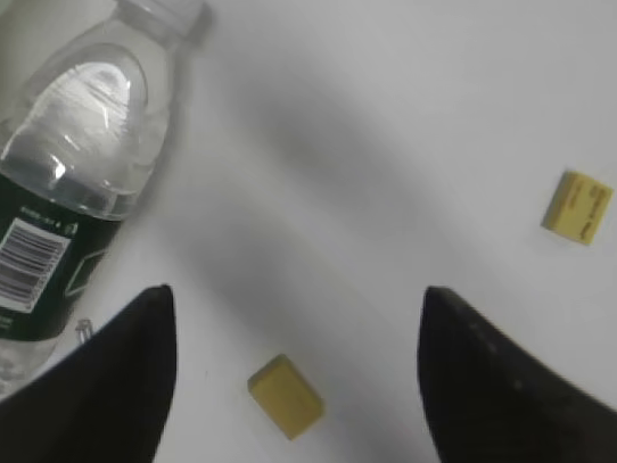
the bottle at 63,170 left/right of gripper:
Left.
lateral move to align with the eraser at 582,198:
Right by 6 in.
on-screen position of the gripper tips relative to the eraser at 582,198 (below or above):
Below.
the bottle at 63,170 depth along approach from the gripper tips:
4 in.
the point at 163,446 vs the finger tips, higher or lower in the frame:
Lower.
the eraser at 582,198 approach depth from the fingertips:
6 in.
